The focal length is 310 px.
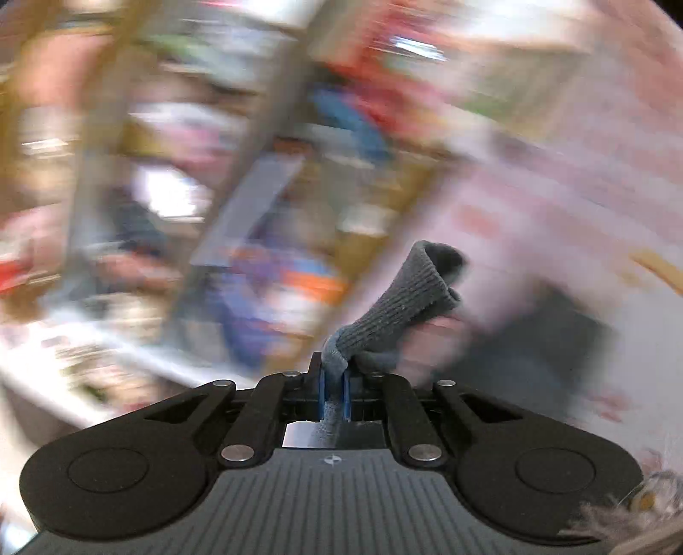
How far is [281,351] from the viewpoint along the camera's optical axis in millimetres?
667

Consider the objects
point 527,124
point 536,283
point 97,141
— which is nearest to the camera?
point 536,283

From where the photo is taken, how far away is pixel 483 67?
0.26m

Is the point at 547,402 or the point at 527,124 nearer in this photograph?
the point at 547,402

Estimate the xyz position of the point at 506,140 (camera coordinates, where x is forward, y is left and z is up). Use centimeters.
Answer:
(32.1, -21.8, 17.7)

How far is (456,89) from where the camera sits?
0.29 m

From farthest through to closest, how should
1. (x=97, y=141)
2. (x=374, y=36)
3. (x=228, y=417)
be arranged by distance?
(x=97, y=141)
(x=374, y=36)
(x=228, y=417)

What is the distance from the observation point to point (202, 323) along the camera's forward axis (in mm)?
658

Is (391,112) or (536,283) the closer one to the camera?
(536,283)

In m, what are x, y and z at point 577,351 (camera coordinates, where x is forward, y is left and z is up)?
(0.174, -0.178, -0.049)

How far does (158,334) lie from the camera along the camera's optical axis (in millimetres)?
638

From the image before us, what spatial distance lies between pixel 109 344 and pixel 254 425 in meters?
0.73

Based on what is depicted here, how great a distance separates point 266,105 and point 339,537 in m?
0.52

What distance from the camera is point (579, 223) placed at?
20.6 cm

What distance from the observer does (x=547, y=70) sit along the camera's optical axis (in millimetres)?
227

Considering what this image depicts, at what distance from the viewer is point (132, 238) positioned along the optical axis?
53.5cm

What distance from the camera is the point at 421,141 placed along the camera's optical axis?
1.440 ft

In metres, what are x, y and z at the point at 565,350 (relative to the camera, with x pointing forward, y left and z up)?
(0.183, -0.173, -0.049)

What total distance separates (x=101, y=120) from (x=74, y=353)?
565 mm

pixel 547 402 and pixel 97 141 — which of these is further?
pixel 97 141

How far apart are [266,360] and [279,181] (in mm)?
403

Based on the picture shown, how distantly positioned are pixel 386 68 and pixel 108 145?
50.0 cm

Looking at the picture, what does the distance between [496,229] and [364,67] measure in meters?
0.32
